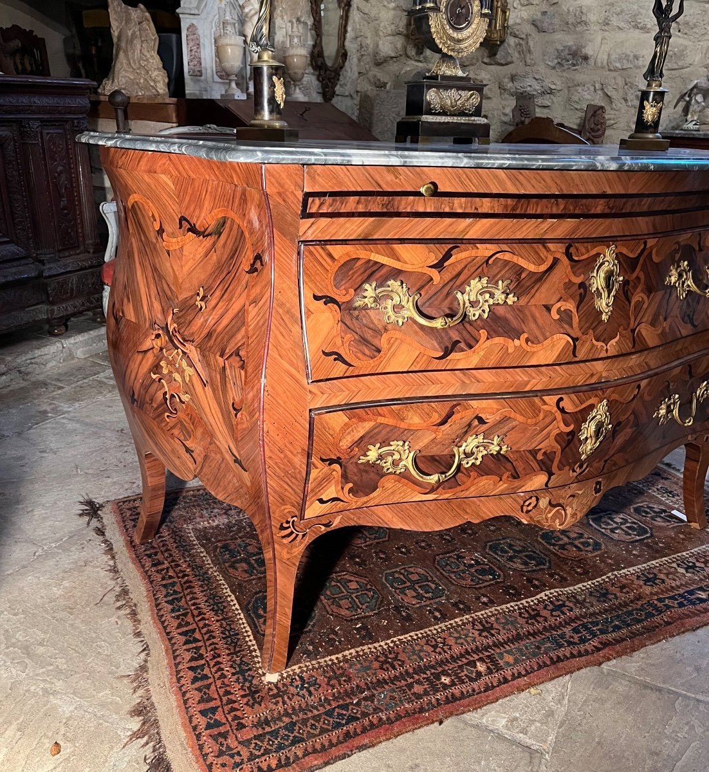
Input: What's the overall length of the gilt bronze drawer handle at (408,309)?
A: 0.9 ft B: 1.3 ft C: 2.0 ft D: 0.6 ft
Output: A
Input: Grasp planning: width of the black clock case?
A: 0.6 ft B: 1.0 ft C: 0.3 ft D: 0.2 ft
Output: A
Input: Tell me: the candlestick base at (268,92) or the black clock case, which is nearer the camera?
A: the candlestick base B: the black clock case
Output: A
